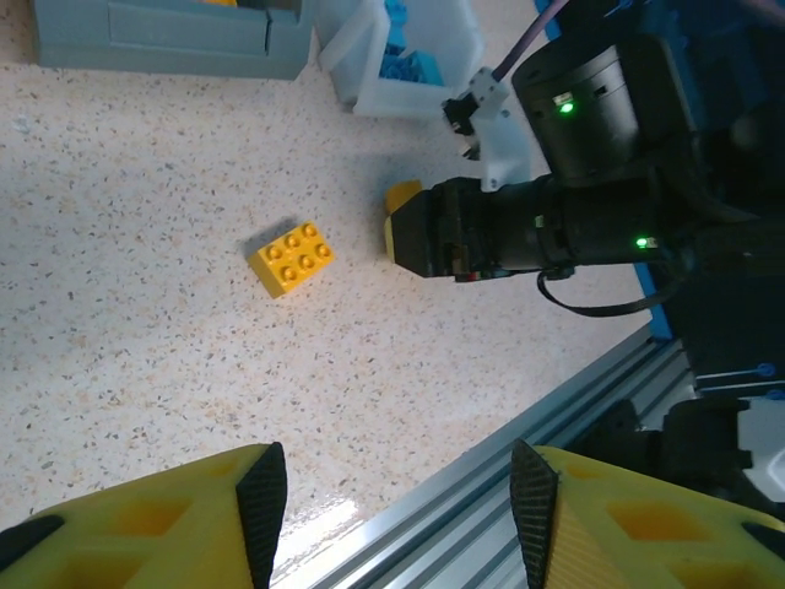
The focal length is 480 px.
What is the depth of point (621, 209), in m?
0.240
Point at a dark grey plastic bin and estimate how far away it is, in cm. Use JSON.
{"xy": [129, 36], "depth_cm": 24.7}
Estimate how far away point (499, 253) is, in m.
0.305
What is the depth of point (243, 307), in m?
0.299
